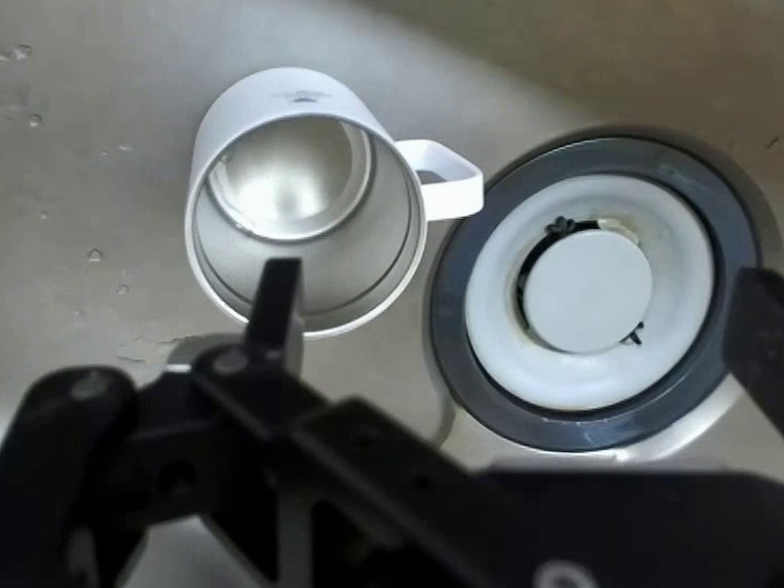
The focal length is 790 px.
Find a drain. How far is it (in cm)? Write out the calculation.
Position in the image: (589, 291)
Opposite edges: (542, 448), (635, 137)
Apparent size = √((635 − 542)² + (448 − 137)²) = 325 px
Real size ≈ 18.5 cm
Distance = focal length × real size / apparent size = 790 × 18.5 / 325 = 45.0 cm
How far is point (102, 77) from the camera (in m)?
0.342
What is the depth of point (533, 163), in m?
0.396
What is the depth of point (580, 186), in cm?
41.8
